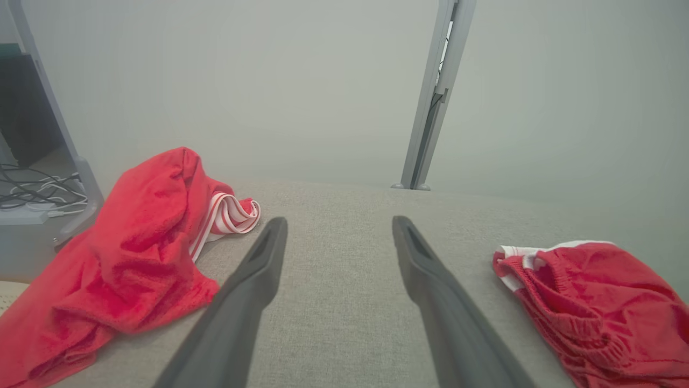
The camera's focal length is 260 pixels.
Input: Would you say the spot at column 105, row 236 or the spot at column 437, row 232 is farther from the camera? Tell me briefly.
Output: The spot at column 437, row 232 is deeper.
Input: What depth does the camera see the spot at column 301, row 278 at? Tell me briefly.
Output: Looks like 0.266 meters.
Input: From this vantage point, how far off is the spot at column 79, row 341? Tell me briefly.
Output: 0.181 meters from the camera.
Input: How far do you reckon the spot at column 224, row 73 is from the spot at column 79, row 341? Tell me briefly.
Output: 0.624 meters
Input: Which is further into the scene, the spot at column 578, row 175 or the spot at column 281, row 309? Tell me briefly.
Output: The farther one is the spot at column 578, row 175.
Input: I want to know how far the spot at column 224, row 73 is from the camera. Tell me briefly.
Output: The camera is 0.630 meters from the spot at column 224, row 73.
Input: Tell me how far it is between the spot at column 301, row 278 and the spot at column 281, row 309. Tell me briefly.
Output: About 0.039 meters apart.
